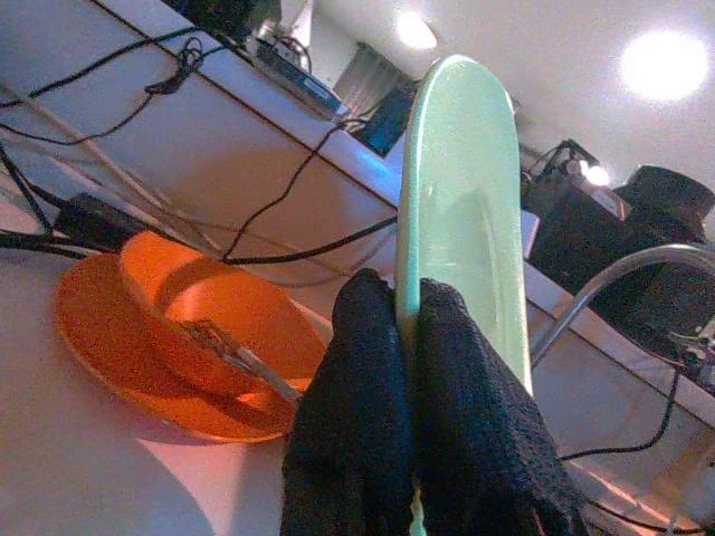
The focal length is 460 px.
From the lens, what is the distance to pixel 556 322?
1.750 ft

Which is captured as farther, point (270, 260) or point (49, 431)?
point (270, 260)

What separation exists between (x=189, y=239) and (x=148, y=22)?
8.47 inches

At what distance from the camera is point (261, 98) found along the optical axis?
46.3 cm

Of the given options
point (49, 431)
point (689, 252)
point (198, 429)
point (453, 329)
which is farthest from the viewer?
point (689, 252)

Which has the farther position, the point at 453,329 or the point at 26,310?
the point at 26,310

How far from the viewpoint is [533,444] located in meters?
0.06

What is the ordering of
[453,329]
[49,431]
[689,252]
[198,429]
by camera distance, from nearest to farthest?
[453,329] < [49,431] < [198,429] < [689,252]

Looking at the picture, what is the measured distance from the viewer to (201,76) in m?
0.47

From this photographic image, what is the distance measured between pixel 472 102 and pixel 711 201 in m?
0.74

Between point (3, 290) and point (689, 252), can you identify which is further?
point (689, 252)

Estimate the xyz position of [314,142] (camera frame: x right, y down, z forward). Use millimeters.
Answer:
(-48, -136, 481)

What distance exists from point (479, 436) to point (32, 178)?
528 mm

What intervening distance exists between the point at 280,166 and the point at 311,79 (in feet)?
0.34

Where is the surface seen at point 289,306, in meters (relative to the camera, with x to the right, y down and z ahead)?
(-0.067, 0.036, 0.434)

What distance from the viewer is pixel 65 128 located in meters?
0.46

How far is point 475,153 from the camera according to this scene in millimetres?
191

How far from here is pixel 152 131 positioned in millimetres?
474

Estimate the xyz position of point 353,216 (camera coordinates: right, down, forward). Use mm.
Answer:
(-7, -61, 520)

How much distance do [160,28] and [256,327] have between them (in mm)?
304

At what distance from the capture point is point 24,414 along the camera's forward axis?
0.23m

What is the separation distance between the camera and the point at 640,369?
60.5 cm

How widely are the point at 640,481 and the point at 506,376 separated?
78.6 cm
